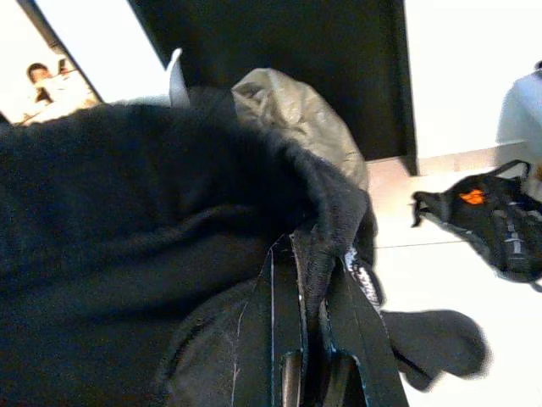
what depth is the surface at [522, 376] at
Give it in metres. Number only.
0.709
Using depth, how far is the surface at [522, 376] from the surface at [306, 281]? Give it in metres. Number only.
0.881
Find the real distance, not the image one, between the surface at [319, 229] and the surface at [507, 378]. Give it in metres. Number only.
0.871
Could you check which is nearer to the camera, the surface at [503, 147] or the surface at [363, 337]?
surface at [363, 337]
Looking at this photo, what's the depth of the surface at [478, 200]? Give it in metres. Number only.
0.950
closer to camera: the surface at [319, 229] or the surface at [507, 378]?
surface at [319, 229]
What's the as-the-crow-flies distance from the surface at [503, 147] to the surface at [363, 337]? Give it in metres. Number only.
1.234
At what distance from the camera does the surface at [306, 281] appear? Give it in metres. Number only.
0.080
